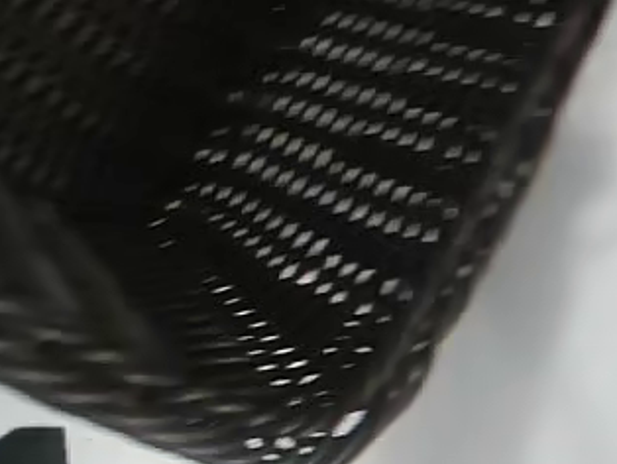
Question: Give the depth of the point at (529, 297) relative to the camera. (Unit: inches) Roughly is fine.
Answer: Around 14 inches.

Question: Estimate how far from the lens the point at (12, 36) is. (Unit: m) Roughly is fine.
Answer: The depth is 0.27 meters.

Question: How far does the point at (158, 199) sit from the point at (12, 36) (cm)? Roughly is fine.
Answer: Just about 6 centimeters.

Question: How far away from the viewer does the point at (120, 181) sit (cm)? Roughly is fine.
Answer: 29 centimeters, roughly.

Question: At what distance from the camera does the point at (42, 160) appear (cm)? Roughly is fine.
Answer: I'd estimate 28 centimeters.

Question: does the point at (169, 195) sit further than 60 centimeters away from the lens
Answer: no

